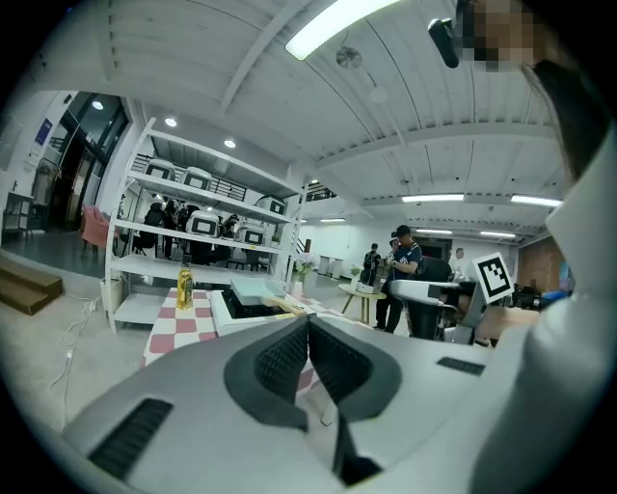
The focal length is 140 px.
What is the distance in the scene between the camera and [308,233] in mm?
5817

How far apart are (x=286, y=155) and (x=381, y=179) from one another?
2076 millimetres

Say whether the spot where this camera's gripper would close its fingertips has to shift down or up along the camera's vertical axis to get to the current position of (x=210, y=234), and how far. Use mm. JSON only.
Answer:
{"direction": "up", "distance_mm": 174}

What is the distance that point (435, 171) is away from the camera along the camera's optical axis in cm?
197.9

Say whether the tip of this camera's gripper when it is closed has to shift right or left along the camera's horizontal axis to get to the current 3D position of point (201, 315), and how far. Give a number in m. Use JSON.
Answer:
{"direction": "left", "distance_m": 0.396}

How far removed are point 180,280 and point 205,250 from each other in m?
1.70

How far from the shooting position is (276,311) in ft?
1.51

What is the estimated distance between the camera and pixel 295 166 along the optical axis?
2.47 m

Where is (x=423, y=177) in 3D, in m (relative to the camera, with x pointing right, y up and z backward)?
(2.280, 1.379, -2.261)

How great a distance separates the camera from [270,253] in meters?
2.38

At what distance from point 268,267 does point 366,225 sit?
3.81 m

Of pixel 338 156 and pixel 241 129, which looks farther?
pixel 338 156

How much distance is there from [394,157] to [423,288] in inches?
111.85

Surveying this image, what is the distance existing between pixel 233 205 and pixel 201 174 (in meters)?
0.48

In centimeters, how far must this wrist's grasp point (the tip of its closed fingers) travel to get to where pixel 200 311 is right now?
58.8

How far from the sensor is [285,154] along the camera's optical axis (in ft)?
7.61

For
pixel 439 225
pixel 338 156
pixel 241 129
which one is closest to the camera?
pixel 241 129

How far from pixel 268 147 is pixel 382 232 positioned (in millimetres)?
4101

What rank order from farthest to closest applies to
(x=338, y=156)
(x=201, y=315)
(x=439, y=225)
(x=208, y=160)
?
(x=439, y=225) > (x=338, y=156) > (x=208, y=160) > (x=201, y=315)

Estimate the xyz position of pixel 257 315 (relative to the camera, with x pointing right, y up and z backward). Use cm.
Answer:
(-15.2, -21.0, -40.5)

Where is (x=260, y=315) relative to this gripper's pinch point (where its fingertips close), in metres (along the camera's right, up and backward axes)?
(-0.151, -0.157, -0.297)

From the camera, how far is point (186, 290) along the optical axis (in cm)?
42.8

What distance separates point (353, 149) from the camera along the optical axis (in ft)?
6.92

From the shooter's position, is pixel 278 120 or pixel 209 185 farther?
pixel 278 120

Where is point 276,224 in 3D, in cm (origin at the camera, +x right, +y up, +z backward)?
(-52.0, 37.2, -234.1)

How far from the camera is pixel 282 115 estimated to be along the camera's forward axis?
66.14 inches
